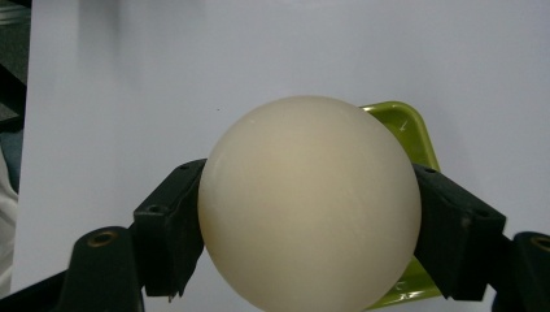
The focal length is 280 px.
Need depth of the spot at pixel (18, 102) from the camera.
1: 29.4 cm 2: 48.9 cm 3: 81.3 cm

2

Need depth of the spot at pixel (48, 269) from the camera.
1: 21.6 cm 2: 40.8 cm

1

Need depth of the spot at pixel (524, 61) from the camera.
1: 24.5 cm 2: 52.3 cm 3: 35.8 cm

1

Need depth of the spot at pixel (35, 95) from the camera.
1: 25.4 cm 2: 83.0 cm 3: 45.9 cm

1

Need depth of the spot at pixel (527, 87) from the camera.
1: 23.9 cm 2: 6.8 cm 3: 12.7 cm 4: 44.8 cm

1

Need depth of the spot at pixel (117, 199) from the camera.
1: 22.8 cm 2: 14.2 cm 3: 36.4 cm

1

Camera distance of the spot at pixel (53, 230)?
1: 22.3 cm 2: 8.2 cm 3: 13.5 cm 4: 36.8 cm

1

